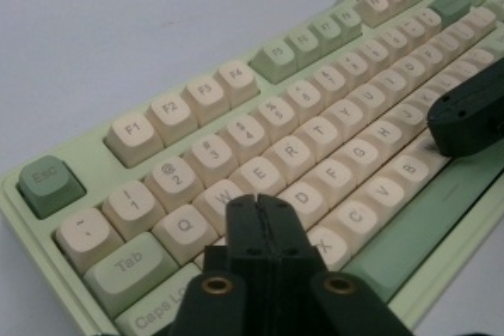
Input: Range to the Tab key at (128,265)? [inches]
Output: 4.8 inches
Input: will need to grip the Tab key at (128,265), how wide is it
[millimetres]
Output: 17 millimetres
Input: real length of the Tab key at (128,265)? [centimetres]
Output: 2.6 centimetres
